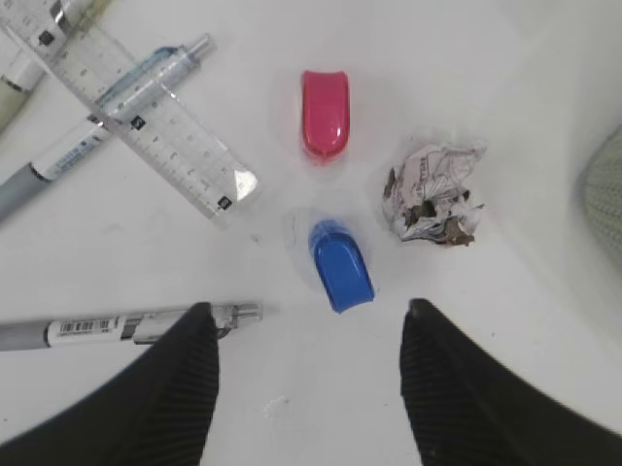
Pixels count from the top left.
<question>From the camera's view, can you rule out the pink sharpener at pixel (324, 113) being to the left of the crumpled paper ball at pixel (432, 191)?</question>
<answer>no</answer>
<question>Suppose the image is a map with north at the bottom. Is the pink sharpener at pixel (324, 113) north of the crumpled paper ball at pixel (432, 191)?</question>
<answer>no</answer>
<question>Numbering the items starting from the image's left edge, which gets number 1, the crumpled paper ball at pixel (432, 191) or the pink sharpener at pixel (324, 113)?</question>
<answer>the pink sharpener</answer>
